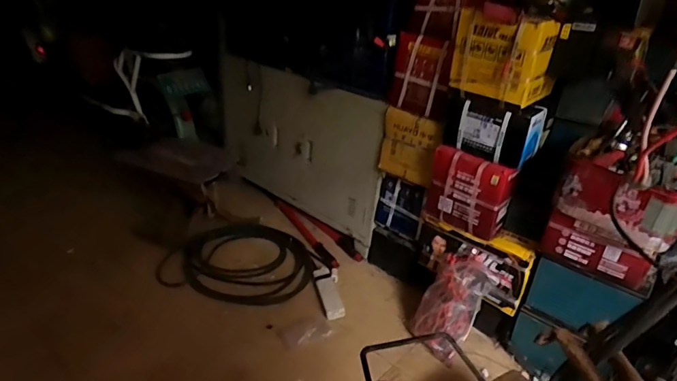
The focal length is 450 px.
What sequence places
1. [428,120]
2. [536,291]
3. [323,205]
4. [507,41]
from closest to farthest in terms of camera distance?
1. [507,41]
2. [536,291]
3. [428,120]
4. [323,205]

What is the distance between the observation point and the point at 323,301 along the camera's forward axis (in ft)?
4.366

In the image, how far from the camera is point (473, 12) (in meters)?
1.042

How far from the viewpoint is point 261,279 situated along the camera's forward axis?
142.8 centimetres

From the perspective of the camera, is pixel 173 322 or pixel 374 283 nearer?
pixel 173 322

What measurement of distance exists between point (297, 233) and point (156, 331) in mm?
665

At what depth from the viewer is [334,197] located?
1.623 m

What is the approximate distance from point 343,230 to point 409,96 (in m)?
0.563

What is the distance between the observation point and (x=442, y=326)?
3.876 feet

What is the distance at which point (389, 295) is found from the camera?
1.380m

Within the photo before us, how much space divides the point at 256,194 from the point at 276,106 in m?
0.437

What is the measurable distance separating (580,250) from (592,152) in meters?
0.221

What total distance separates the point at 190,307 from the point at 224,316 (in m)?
0.107

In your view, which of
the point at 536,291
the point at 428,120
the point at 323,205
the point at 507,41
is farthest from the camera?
the point at 323,205

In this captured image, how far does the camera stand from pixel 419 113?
50.00 inches

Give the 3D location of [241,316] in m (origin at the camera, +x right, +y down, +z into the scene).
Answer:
(-0.265, 0.343, 1.230)

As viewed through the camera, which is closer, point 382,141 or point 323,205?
point 382,141

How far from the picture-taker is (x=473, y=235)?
1182 millimetres

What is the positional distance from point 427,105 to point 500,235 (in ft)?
1.320

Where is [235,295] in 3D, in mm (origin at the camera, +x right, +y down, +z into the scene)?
(-293, 301, 1288)

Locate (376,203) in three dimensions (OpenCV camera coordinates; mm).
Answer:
(124, 41, 1479)

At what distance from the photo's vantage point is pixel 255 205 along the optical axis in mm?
1851
